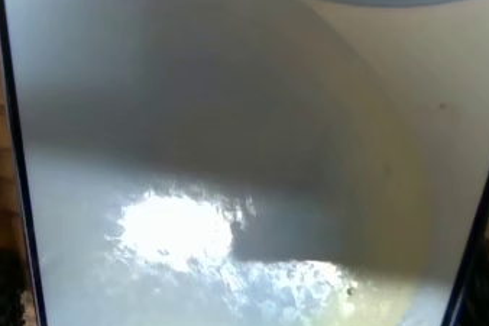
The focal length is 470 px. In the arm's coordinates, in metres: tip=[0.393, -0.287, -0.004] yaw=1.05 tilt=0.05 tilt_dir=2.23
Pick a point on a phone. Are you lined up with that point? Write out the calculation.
Phone: pixel (275, 5)
Where the gripper would land: (216, 274)
Error right in the image ≈ 0.008 m
Error up in the image ≈ 0.055 m
Image right, in the arm's axes = (cos(yaw), sin(yaw)) = (cos(1.05), sin(1.05)) = (0.498, 0.867)
Image up, in the arm's axes = (-sin(yaw), cos(yaw)) = (-0.867, 0.498)
Move = error right × image right + error up × image up = 0.008 × (0.498, 0.867) + 0.055 × (-0.867, 0.498) = (-0.044, 0.034) m
Target = tip + move = (0.393, -0.287) + (-0.044, 0.034) = (0.349, -0.253) m
Distance to move = √((-0.044)² + 0.034²) = 0.056 m
Lined up (within 0.02 m)? 0.056 ≥ 0.02, so no
